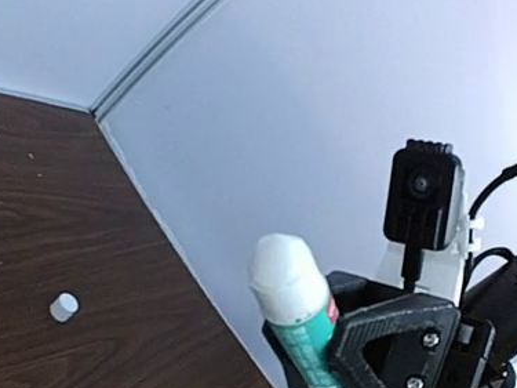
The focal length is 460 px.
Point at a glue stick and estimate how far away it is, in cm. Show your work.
Position in the image: (297, 305)
Endpoints: (276, 335), (335, 305)
Span in the image = √((335 − 276)² + (335 − 305)²) = 66 px
Real span ≈ 2.1 cm
Depth = focal length × real span / span in the image = 460 × 2.1 / 66 = 14.6 cm
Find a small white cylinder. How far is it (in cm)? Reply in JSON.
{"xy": [64, 307], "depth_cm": 44.1}
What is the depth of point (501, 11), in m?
0.673
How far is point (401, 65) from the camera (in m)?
0.720
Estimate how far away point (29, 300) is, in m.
0.428
